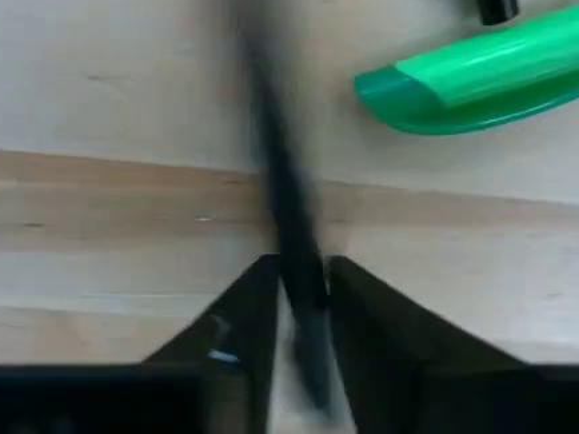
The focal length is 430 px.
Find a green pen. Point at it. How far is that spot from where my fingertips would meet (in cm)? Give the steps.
Where the fingertips would meet: pixel (302, 274), depth ~ 11.0 cm
Green pen: pixel (496, 78), depth ~ 7.7 cm
Forward = object depth - fingertip depth = 7.7 - 11.0 = -3.3 cm
Right of the fingertips ~ 3.2 cm
Down from the fingertips ~ -4.1 cm
Total distance = sqrt(forward**2 + right**2 + down**2) = sqrt((-3.3)**2 + 3.2**2 + (-4.1)**2) = 6.2 cm
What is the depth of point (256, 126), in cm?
8.3
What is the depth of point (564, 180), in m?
0.090
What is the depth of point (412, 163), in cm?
9.0
